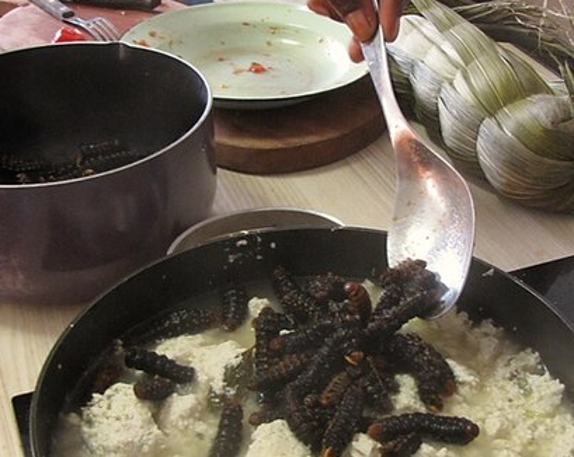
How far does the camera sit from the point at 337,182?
3.21 ft

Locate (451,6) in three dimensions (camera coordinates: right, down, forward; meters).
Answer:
(0.20, -0.27, 1.11)

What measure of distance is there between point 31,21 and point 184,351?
28.0 inches

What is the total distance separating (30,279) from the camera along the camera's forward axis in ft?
2.41

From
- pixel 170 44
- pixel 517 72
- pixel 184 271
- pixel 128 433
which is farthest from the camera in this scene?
pixel 170 44

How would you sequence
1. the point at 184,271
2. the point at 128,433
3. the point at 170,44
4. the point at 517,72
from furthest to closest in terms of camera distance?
the point at 170,44, the point at 517,72, the point at 184,271, the point at 128,433

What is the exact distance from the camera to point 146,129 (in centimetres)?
94

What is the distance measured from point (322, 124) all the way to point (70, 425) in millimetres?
503

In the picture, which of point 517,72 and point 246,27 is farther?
point 246,27

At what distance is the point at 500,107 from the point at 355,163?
184 mm

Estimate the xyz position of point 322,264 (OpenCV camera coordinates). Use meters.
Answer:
(0.03, 0.03, 0.76)

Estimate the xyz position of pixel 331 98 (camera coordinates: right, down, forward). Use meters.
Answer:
(0.05, -0.15, 1.05)

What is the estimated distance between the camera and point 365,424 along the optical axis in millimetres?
612

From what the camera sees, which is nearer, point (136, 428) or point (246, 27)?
point (136, 428)

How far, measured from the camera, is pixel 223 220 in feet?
2.63

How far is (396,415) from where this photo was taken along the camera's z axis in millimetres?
620

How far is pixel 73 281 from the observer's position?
748 millimetres

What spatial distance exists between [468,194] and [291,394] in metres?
0.26

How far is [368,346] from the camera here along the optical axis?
0.66 meters

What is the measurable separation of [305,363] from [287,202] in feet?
1.07

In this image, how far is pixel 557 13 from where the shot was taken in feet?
3.55

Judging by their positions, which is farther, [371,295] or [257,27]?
[257,27]

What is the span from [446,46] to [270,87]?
0.22 meters
